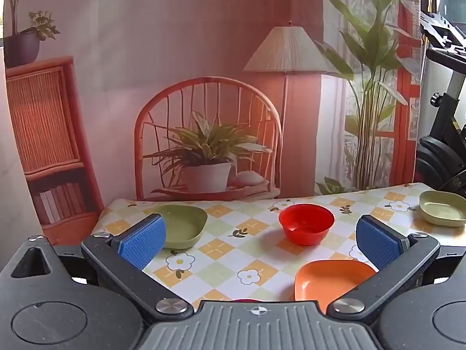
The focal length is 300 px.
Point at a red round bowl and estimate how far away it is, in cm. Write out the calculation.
Pixel: (306, 224)
Edge pixels: (280, 225), (333, 225)
Apparent size = 333 - 280 = 53 px
Real size ≈ 11.3 cm
Distance from the camera = focal length · real size / apparent size = 300 · 11.3 / 53 = 64.0 cm
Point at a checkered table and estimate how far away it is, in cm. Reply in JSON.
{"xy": [249, 252], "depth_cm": 59.6}
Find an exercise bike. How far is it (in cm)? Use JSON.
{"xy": [445, 119], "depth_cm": 96.5}
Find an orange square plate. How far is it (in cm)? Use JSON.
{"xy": [329, 280], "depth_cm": 49.8}
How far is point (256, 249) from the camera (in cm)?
60.6
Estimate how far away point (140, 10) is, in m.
0.639
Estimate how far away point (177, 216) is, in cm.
69.4
